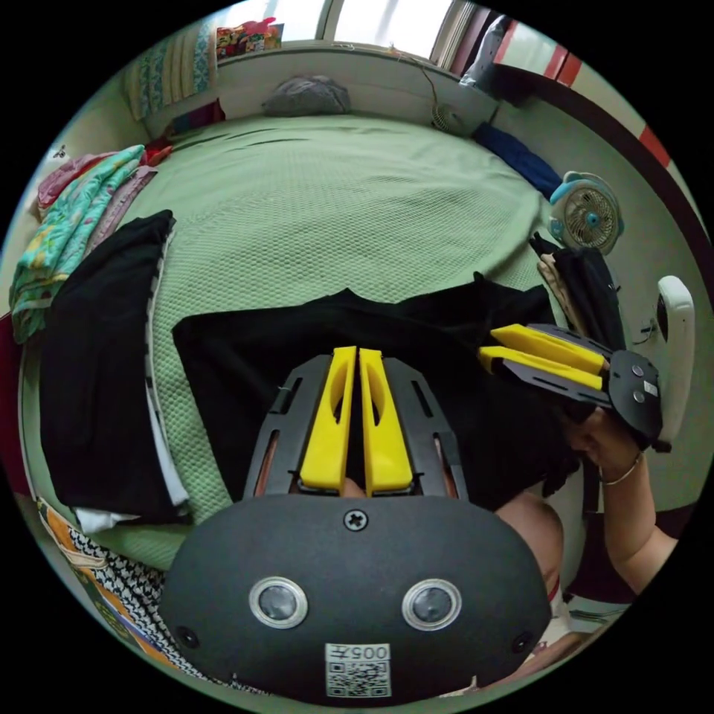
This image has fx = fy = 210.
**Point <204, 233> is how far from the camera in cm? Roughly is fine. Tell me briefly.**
Depth: 23 cm.

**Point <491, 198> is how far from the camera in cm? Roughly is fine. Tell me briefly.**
Depth: 41 cm.

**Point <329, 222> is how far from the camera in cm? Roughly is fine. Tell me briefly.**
Depth: 27 cm.

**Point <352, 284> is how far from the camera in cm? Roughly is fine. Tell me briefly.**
Depth: 24 cm.

